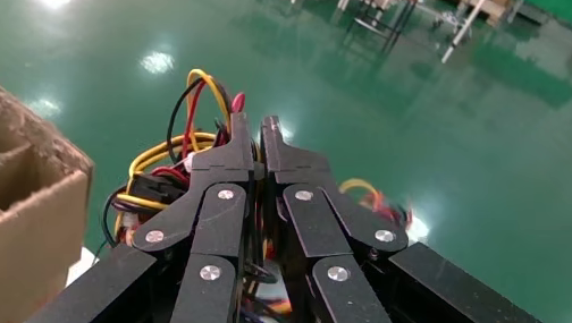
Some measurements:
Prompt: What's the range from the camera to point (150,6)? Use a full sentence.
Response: Point (150,6) has a depth from the camera of 2.99 m.

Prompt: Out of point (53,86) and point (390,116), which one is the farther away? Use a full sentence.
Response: In terms of distance to the camera, between point (53,86) and point (390,116) the larger belongs to point (390,116).

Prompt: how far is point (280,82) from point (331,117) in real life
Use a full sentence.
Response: distance from point (331,117) to point (280,82) is roughly 0.37 m

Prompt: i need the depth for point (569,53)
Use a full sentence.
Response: The estimated depth of point (569,53) from the camera is 6.02 m.

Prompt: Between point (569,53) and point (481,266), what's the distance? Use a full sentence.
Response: Going straight from point (569,53) to point (481,266) covers 4.66 m.

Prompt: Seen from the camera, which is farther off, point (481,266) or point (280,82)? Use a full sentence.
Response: Between point (481,266) and point (280,82), the one lying at greater depth is point (280,82).

